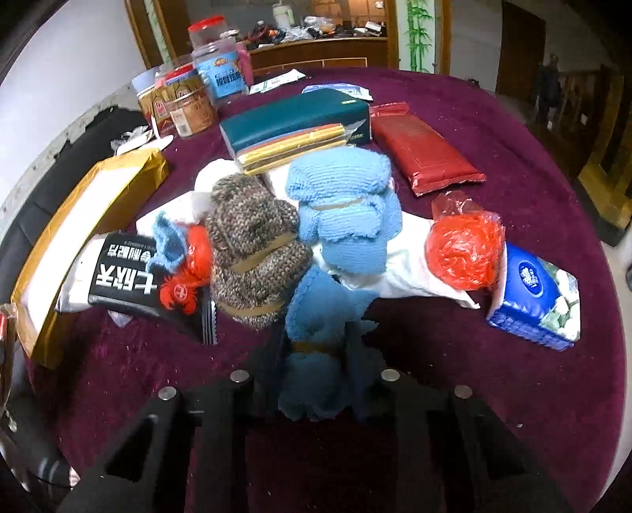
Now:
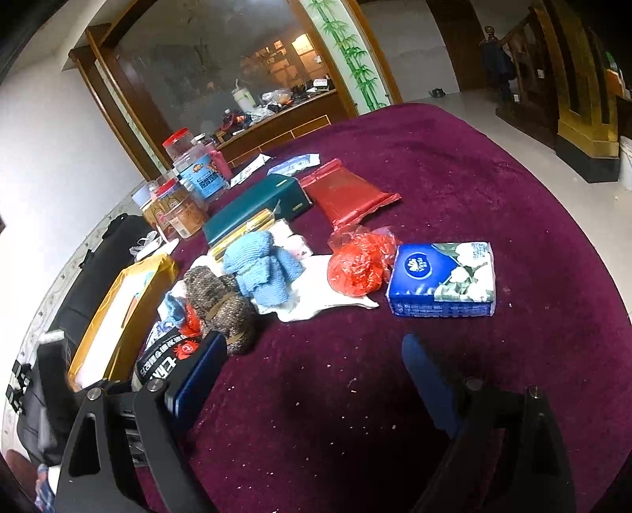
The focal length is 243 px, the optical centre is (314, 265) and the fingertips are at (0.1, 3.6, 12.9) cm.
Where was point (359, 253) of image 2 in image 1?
[483, 238]
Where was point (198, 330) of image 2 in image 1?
[205, 278]
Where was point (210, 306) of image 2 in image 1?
[250, 252]
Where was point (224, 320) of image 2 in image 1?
[271, 279]
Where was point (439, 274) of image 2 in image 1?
[547, 298]
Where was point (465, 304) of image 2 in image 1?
[556, 337]
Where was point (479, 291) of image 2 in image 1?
[572, 330]
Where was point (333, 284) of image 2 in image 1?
[441, 265]
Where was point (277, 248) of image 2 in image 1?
[387, 188]
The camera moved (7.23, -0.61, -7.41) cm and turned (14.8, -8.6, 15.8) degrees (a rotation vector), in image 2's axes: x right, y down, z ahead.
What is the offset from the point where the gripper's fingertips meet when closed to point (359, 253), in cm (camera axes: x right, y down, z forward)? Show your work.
Match in image 1: (483, 238)
Lens distortion: too large to triangulate
Estimated depth: about 17.5 cm
Right of the camera = (x - centre x) * depth / focal length = (359 - 314) * 17.5 / 243 = 3.2 cm
Down from the camera = (y - centre y) * depth / focal length = (253 - 265) * 17.5 / 243 = -0.9 cm
From the fingertips = (right, down, depth) - fingertips = (3.2, -0.9, 17.5) - (0.1, 3.6, 12.9) = (3.1, -4.5, 4.6) cm
Between the fingers? no
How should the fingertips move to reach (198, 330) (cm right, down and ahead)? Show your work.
Match in image 1: (205, 278)
Lens distortion: too large to triangulate
Estimated depth: about 20.5 cm
Right of the camera: about -11.0 cm
Down from the camera: about 6.1 cm
From the fingertips = (right, down, depth) - fingertips = (-11.0, 6.1, 20.5) - (0.1, 3.6, 12.9) = (-11.1, 2.5, 7.6) cm
Between the fingers? no
